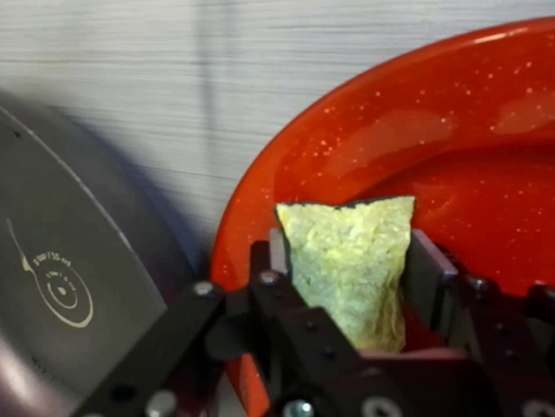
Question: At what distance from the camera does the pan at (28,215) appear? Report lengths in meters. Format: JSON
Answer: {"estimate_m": 0.286}

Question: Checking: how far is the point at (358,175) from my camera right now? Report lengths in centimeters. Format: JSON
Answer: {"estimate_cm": 15.8}

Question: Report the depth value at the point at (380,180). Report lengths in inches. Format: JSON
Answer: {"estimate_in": 6.2}

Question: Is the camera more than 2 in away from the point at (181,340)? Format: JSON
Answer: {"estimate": true}

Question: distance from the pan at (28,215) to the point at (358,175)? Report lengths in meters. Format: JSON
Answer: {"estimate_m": 0.239}

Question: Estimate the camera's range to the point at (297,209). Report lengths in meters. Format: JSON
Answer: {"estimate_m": 0.154}

